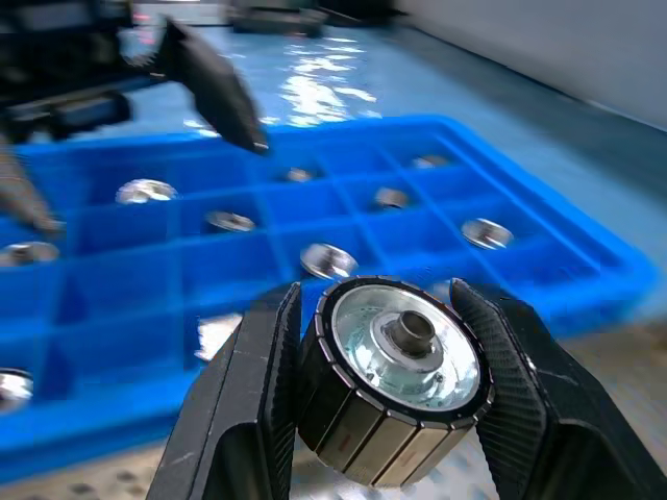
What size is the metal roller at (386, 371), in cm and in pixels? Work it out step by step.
True size ≈ 4.0 cm
Edges: (310, 448), (449, 309)
Apparent size = sqrt((449 - 310)^2 + (448 - 309)^2) = 197 px
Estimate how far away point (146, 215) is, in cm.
24.3
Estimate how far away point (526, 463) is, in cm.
6.4
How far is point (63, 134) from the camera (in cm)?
16.5
